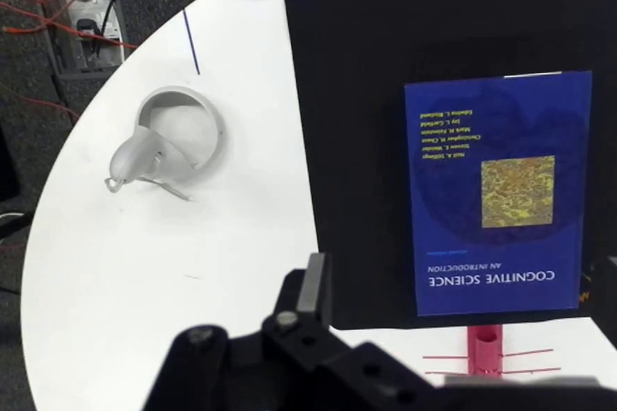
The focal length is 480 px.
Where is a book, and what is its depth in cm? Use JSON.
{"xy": [497, 128], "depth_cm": 47.6}
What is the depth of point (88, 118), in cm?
52.9
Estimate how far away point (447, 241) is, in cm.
51.6
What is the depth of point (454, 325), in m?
0.595
